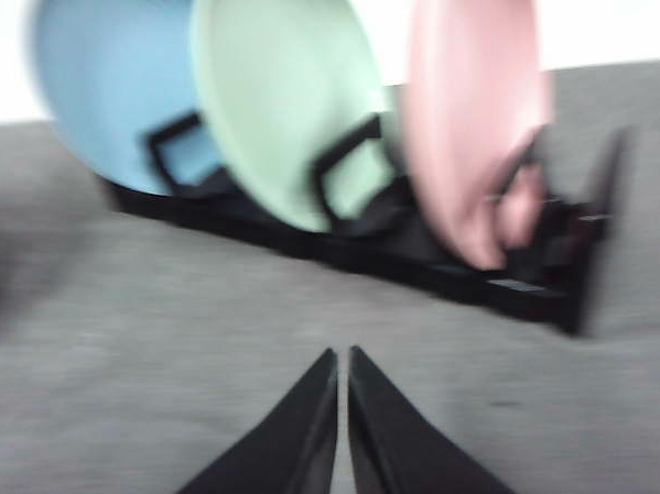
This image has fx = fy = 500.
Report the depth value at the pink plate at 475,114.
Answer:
roughly 0.295 metres
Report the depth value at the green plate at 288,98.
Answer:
roughly 0.347 metres
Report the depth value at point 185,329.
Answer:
roughly 0.318 metres
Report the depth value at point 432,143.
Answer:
roughly 0.235 metres
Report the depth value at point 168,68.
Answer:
roughly 0.455 metres
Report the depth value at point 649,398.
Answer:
roughly 0.233 metres
